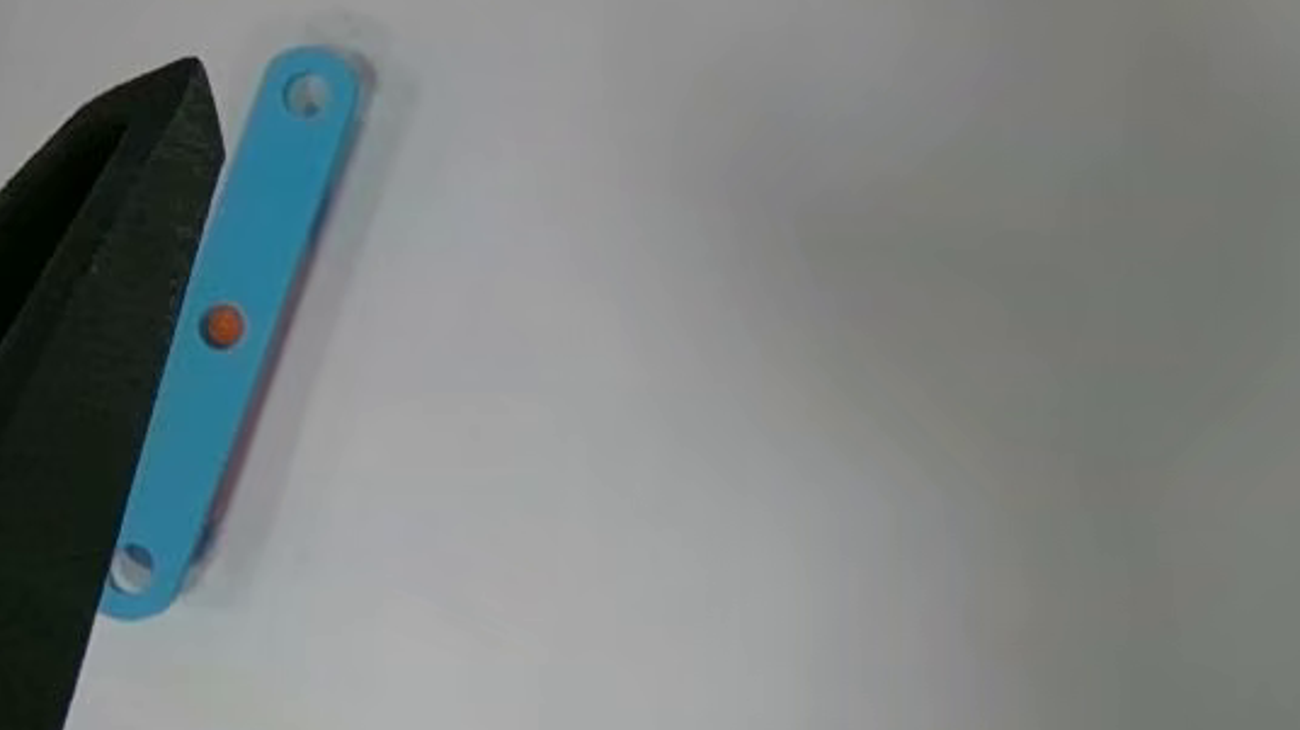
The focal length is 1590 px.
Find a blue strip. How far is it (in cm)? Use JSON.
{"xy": [289, 149], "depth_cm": 32.5}
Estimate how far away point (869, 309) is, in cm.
32.7
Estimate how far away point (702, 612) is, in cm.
31.6
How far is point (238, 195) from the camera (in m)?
0.323
